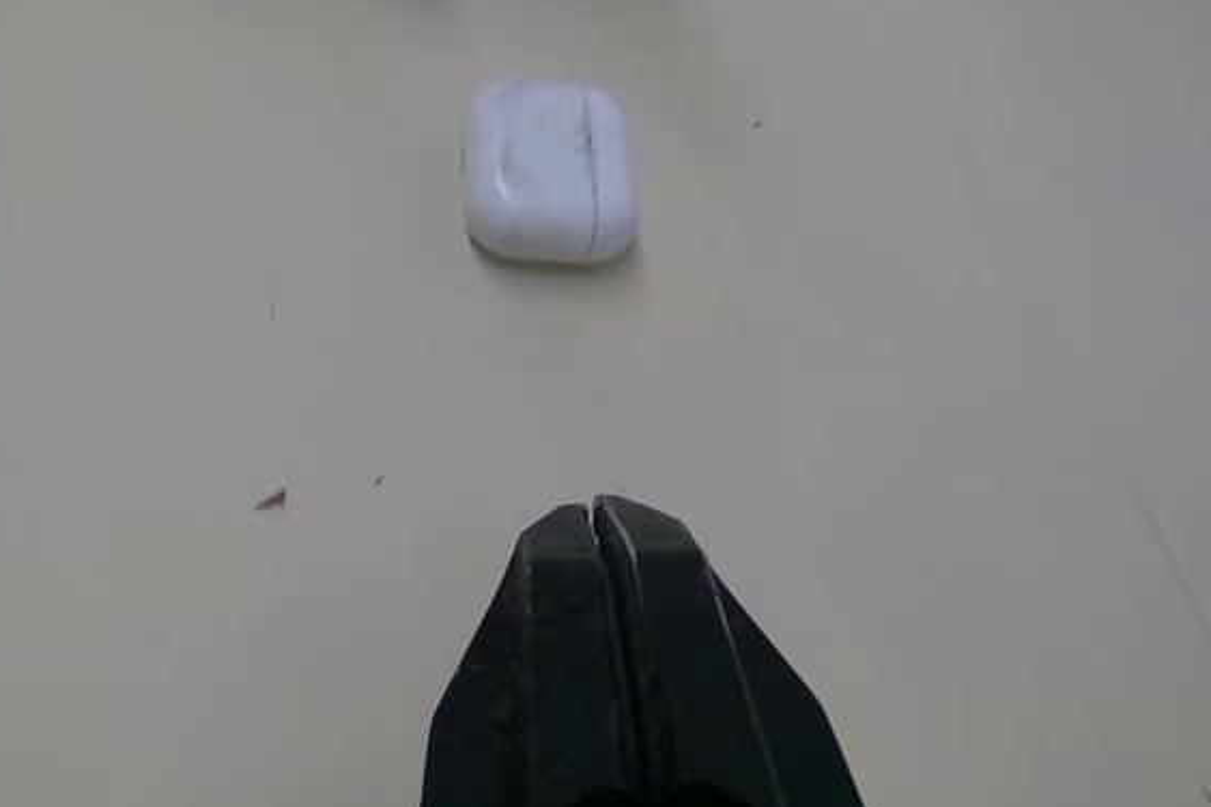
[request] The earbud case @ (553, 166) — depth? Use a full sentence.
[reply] The z-distance from the camera to the earbud case @ (553, 166) is 21.0 cm.
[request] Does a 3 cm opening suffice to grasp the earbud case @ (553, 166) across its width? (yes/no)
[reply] no
